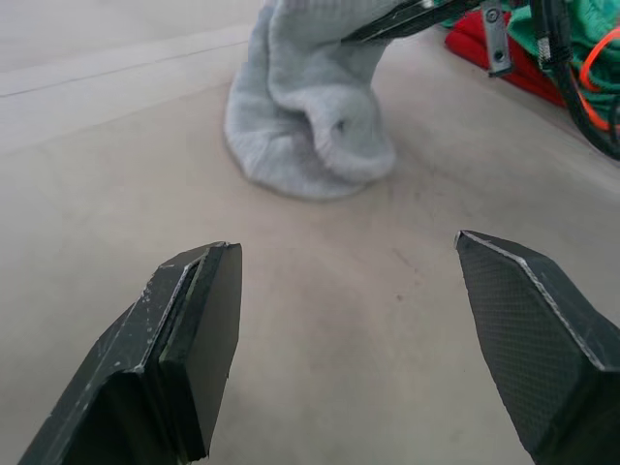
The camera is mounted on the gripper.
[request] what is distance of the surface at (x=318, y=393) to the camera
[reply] approximately 13.3 centimetres
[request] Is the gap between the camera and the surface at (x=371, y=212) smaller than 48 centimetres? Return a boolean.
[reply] true
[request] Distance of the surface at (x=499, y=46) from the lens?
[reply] approximately 19.6 centimetres
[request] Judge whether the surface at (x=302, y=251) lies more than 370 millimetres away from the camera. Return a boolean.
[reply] false
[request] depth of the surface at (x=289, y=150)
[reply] approximately 21.3 centimetres
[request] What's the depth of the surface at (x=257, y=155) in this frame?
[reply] approximately 21.1 centimetres
